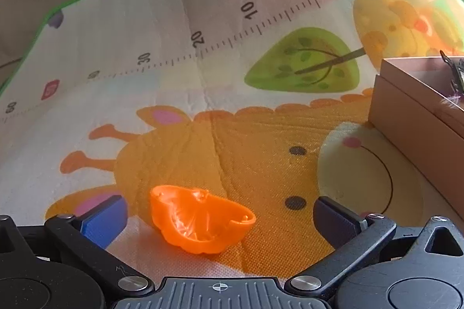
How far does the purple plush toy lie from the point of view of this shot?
I can't tell, because I don't see any purple plush toy.

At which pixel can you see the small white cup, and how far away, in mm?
The camera can't see the small white cup from here.

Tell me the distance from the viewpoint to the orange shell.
I'd say 159 mm.

